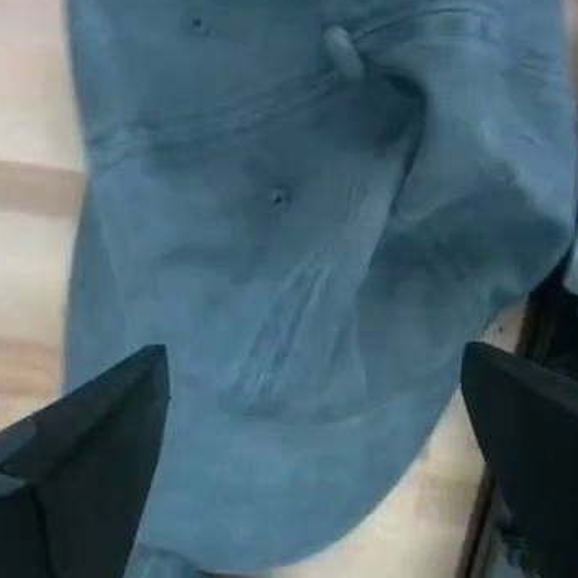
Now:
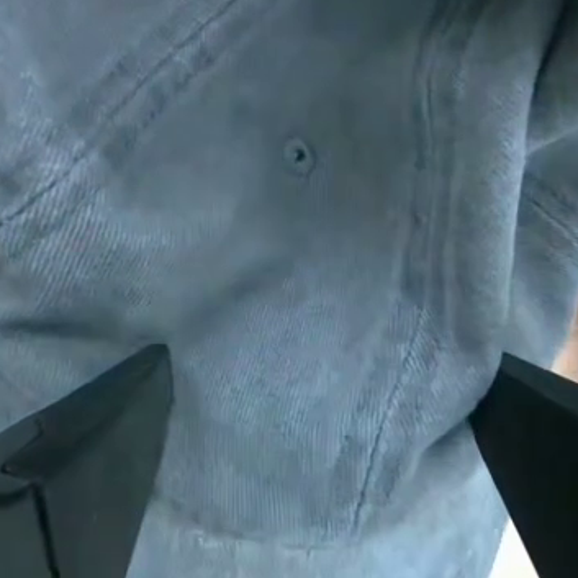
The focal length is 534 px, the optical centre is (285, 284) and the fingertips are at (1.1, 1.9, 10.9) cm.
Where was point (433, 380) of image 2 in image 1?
[293, 341]
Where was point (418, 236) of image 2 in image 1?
[317, 257]
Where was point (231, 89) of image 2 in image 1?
[250, 150]
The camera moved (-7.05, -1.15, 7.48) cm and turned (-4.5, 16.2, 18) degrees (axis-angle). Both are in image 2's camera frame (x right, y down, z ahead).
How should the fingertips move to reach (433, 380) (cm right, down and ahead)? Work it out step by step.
Same point in image 1: (293, 341)
Lens distortion: small
Corrected for the turn = (293, 341) rotated by (4.5, -16.2, -18) degrees = (153, 319)
Parallax in x = 153 − 433 = -280 px
Pixels from centre = 153 − 285 = -132 px
Depth = (focal length × move right − pixels from centre × move ahead) / parallax = (534 × (-7.05) − (-132) × 7.48) / (-280) = (-3764.7 − (-987.36)) / (-280) = -2777.34 / (-280) = 9.9 cm
Right of the camera = (x − centre x) × depth / focal length = (433 − 285) × 9.9 / 534 = 2.7 cm
Down from the camera = (y − centre y) × depth / focal length = (380 − 284) × 9.9 / 534 = 1.8 cm
Offset = (right, down, depth) − fingertips = (2.7, 1.8, 9.9) − (1.1, 1.9, 10.9) = (1.6, -0.1, -1.0) cm
Between the fingers? yes
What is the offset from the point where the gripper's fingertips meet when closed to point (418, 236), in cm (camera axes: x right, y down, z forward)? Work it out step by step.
Same point in image 1: (317, 257)
Lens distortion: small
Corrected for the turn = (317, 257) rotated by (4.5, -16.2, -18) degrees = (149, 229)
Parallax in x = 149 − 418 = -269 px
Pixels from centre = 149 − 285 = -136 px
Depth = (focal length × move right − pixels from centre × move ahead) / parallax = (534 × (-7.05) − (-136) × 7.48) / (-269) = (-3764.7 − (-1017.28)) / (-269) = -2747.42 / (-269) = 10.2 cm
Right of the camera = (x − centre x) × depth / focal length = (418 − 285) × 10.2 / 534 = 2.5 cm
Down from the camera = (y − centre y) × depth / focal length = (236 − 284) × 10.2 / 534 = -0.9 cm
Offset = (right, down, depth) − fingertips = (2.5, -0.9, 10.2) − (1.1, 1.9, 10.9) = (1.4, -2.8, -0.7) cm
Between the fingers? no
